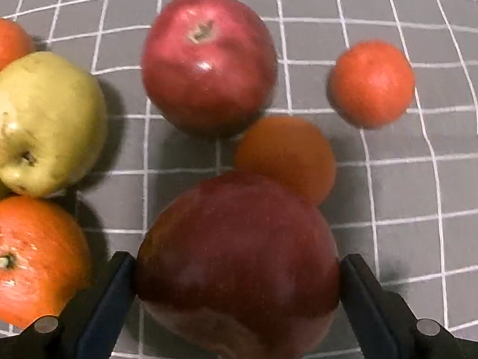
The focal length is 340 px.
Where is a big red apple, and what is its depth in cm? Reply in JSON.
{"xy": [210, 52], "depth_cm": 13.2}
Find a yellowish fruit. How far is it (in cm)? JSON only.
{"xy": [40, 113], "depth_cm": 12.2}
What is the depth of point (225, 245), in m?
0.09
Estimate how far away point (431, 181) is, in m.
0.17
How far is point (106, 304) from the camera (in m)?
0.08
